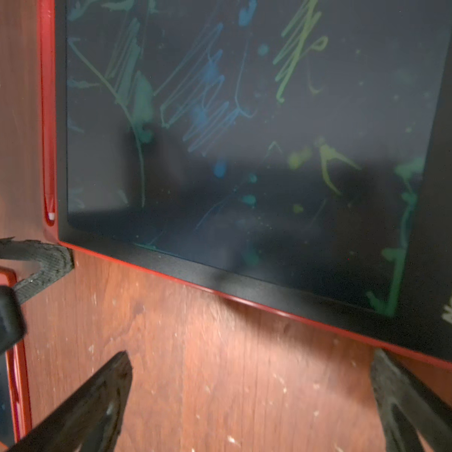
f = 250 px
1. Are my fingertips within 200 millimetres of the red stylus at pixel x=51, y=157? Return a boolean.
true
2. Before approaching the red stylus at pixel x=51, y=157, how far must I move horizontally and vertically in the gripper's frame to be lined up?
119 millimetres left and 55 millimetres up
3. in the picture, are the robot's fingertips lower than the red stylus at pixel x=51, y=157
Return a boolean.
true
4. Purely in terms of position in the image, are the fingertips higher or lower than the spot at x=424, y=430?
higher
